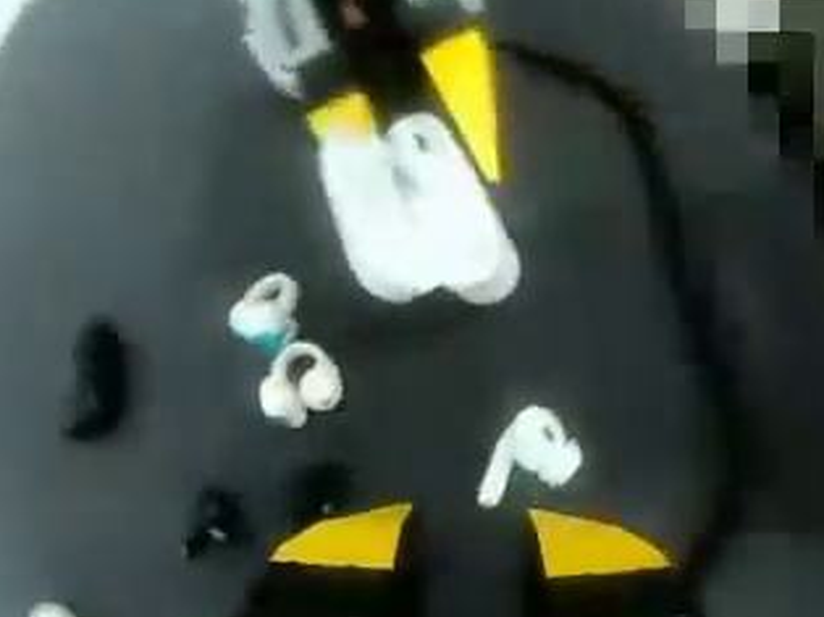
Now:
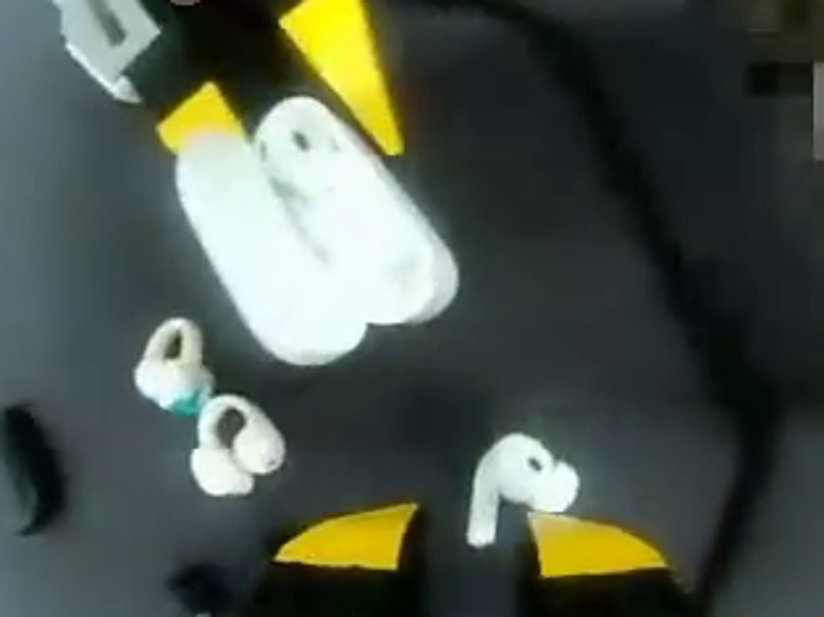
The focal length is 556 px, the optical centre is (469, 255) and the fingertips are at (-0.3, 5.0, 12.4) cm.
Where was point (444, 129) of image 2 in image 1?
[534, 167]
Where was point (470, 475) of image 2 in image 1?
[494, 438]
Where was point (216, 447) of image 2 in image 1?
[283, 382]
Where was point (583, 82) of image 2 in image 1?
[645, 148]
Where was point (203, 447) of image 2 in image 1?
[272, 379]
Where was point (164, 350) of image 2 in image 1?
[262, 295]
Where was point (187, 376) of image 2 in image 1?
[276, 319]
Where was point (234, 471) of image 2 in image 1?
[294, 404]
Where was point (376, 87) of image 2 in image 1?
[488, 125]
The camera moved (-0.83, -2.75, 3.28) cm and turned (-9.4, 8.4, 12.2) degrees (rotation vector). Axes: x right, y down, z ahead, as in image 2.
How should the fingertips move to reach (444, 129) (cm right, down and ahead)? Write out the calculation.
Match in image 1: (534, 167)
Lens distortion: small
Without the rotation = (534, 167) rotated by (9.4, -8.4, -12.2) degrees = (423, 68)
Shift in y = 68 − 129 = -61 px
Pixels from centre = 68 − 255 = -187 px
Depth = (focal length × move down − pixels from centre × move ahead) ÷ shift = (556 × (-2.75) − (-187) × 3.28) ÷ (-61) = (-1529 − (-613.36)) ÷ (-61) = -915.64 ÷ (-61) = 15.0 cm
Right of the camera = (x − centre x) × depth ÷ focal length = (444 − 469) × 15.0 ÷ 556 = -0.7 cm
Down from the camera = (y − centre y) × depth ÷ focal length = (129 − 255) × 15.0 ÷ 556 = -3.4 cm
Offset = (right, down, depth) − fingertips = (-0.7, -3.4, 15.0) − (-0.3, 5.0, 12.4) = (-0.4, -8.4, 2.6) cm
Between the fingers? no
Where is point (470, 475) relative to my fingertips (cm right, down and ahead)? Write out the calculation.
Match in image 1: (494, 438)
Lens distortion: small
Without the rotation = (494, 438) rotated by (9.4, -8.4, -12.2) degrees = (441, 341)
Shift in y = 341 − 475 = -134 px
Pixels from centre = 341 − 255 = 86 px
Depth = (focal length × move down − pixels from centre × move ahead) ÷ shift = (556 × (-2.75) − 86 × 3.28) ÷ (-134) = (-1529 − 282.08) ÷ (-134) = -1811.08 ÷ (-134) = 13.5 cm
Right of the camera ≈ 0.0 cm
Down from the camera ≈ 5.6 cm
Offset = (right, down, depth) − fingertips = (0.0, 5.6, 13.5) − (-0.3, 5.0, 12.4) = (0.3, 0.6, 1.1) cm
Between the fingers? maybe
